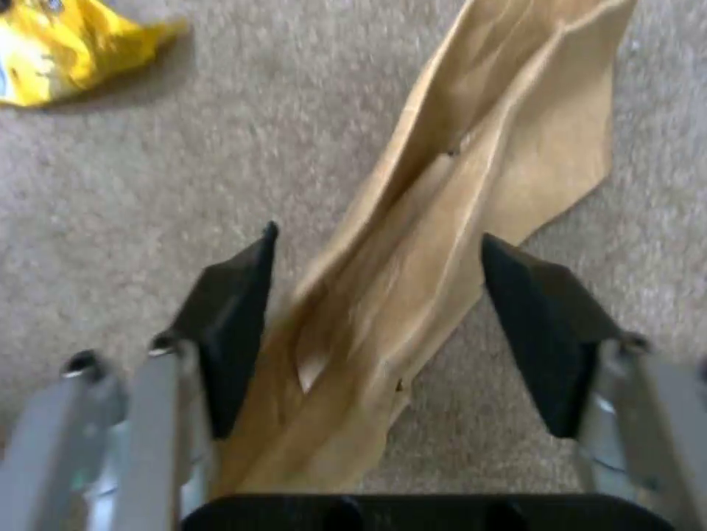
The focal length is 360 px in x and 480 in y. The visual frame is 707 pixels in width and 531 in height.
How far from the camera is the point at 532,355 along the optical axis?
94mm

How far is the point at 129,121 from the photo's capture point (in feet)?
0.760

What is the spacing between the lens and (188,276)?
197mm

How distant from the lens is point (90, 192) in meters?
0.224

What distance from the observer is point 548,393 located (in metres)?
0.089

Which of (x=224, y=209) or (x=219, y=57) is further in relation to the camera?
(x=219, y=57)

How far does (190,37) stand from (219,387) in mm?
224

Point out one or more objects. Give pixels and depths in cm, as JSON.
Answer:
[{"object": "yellow snack wrapper", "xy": [65, 44], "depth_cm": 21.0}]

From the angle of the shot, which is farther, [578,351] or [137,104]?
[137,104]

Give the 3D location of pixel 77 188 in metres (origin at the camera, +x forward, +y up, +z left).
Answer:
(0.226, 0.037, 0.177)

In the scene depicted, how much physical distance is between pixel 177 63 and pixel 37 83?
3.19 inches

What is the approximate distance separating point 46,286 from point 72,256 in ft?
0.066

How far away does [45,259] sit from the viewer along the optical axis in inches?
8.57

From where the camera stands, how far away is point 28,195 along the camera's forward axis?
0.230m

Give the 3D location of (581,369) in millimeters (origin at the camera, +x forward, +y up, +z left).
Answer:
(78, -17, -50)

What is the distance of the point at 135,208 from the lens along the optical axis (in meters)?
0.216

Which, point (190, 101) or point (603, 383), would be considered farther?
point (190, 101)

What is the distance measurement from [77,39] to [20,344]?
138mm
